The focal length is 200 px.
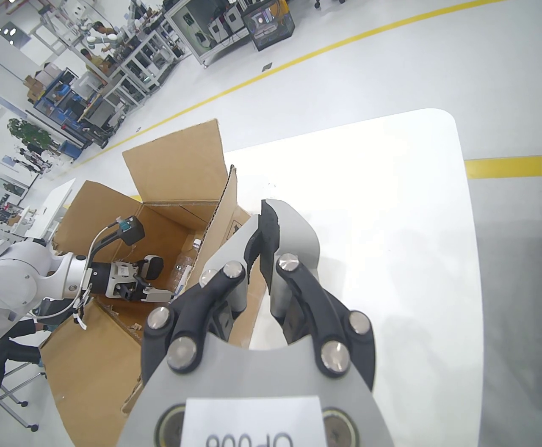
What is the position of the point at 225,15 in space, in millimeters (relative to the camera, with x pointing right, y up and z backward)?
(-490, 2690, -2563)

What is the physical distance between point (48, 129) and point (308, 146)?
6.727 meters

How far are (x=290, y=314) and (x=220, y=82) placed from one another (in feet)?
10.498

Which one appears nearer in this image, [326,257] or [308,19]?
[326,257]

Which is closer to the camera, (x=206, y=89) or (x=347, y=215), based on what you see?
(x=347, y=215)

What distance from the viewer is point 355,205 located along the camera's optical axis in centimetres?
37.0

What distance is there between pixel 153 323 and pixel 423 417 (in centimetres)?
32.3

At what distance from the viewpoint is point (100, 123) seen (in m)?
4.426

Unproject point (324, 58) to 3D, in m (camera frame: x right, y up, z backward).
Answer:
(0.558, 1.401, -1.735)

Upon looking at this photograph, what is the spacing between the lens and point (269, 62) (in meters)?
2.212

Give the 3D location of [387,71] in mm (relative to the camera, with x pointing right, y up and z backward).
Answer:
(854, 979, -1302)

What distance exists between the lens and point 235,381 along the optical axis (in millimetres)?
53

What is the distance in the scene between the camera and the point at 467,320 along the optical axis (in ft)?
0.717

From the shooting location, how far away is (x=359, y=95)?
1341 mm

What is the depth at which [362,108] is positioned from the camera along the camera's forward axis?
50.07 inches

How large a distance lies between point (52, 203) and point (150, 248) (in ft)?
6.979

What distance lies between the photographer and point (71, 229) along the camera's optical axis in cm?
36.9

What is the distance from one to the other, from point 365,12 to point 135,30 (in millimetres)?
4480

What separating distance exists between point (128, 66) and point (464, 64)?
5.425 m

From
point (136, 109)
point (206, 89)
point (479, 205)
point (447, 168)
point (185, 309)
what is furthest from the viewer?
point (136, 109)

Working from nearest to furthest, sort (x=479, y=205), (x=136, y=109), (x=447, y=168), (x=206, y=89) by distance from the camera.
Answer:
(x=447, y=168), (x=479, y=205), (x=206, y=89), (x=136, y=109)

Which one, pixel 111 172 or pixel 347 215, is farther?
pixel 111 172

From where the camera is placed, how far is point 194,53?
3.070 m
